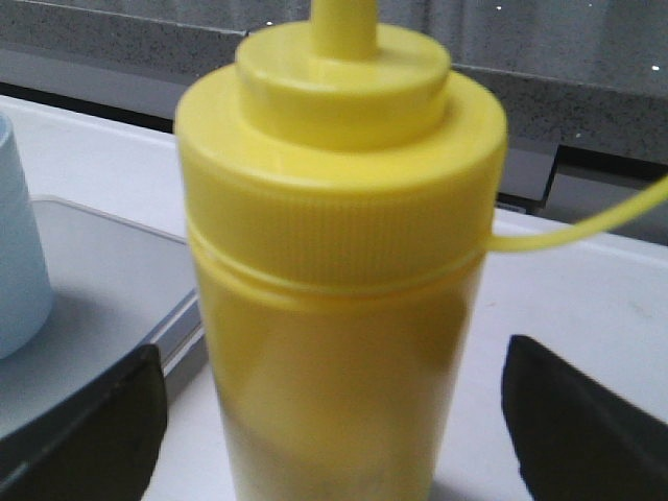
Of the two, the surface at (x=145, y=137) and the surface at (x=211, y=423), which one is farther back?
surface at (x=145, y=137)
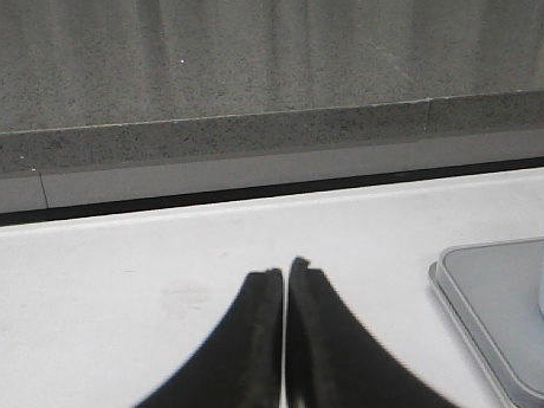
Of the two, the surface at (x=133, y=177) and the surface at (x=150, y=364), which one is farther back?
surface at (x=133, y=177)
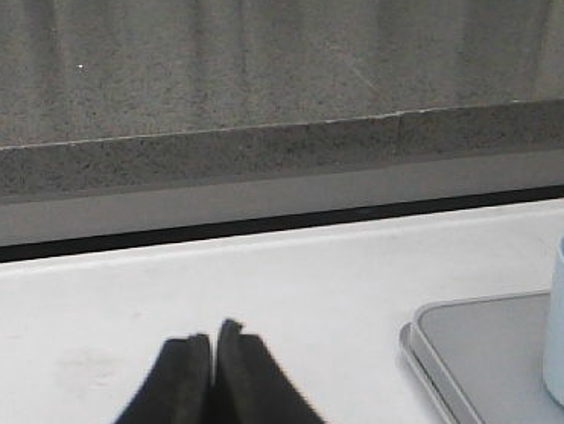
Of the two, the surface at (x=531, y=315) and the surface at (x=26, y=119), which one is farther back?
surface at (x=26, y=119)
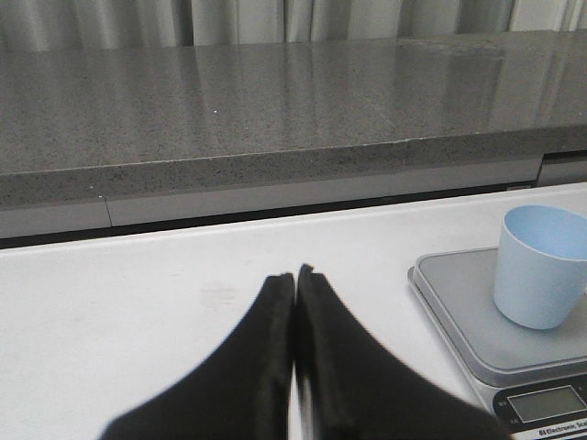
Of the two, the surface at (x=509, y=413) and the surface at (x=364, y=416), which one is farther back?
surface at (x=509, y=413)
